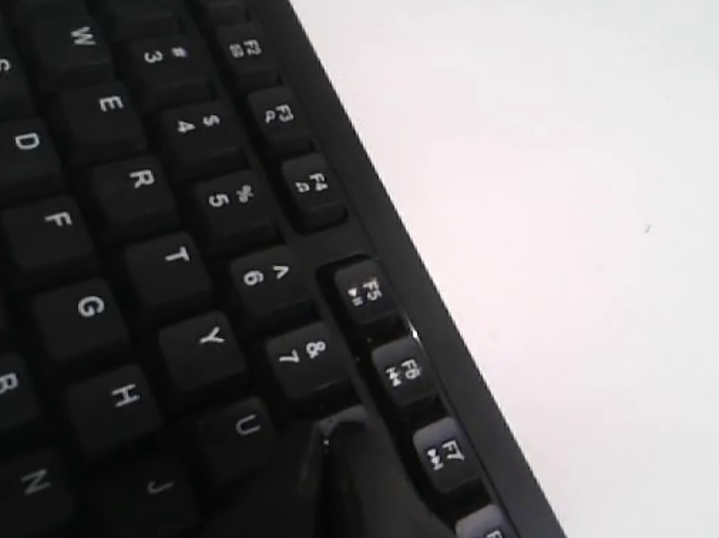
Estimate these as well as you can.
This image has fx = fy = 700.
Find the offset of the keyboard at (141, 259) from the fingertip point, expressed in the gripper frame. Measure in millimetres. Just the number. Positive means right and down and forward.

-37, -34, 37

